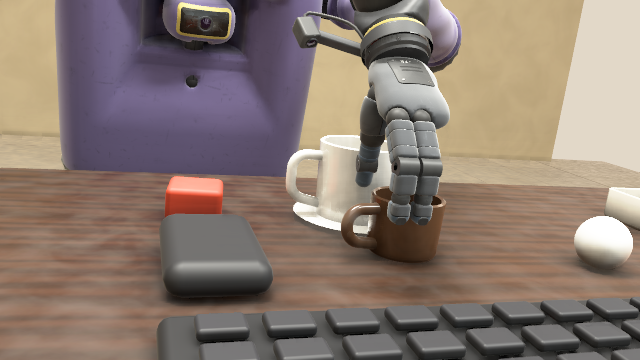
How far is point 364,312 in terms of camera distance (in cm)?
35.3

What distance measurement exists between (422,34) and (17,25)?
173.59 inches

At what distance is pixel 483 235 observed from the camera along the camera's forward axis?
0.625 metres

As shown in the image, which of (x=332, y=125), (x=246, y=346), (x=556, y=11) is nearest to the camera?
(x=246, y=346)

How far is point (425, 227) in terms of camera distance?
1.663 ft

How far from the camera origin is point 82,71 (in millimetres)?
873

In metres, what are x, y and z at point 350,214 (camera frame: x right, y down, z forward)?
(0.027, 0.030, 0.501)

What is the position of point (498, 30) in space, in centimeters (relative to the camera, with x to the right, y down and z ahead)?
(164.6, -137.9, 524.7)

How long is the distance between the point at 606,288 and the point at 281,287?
0.295m

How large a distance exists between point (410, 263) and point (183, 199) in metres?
0.225

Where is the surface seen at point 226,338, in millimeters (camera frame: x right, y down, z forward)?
(-52, 88, 316)

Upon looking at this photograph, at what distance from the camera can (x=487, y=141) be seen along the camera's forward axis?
18.102 feet

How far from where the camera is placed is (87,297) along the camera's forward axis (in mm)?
391

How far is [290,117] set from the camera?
1.001 m

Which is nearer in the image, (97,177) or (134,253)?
(134,253)

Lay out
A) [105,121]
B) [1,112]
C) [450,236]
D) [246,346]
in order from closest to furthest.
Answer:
[246,346] < [450,236] < [105,121] < [1,112]

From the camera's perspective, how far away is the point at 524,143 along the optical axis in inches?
222.23

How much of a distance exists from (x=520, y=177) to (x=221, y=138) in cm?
425.6

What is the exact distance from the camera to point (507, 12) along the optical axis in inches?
205.76

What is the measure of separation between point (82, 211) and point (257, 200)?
0.191 m

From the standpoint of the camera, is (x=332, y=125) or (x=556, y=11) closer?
(x=332, y=125)

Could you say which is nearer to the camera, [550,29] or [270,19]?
[270,19]

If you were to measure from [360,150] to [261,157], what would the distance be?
0.517m
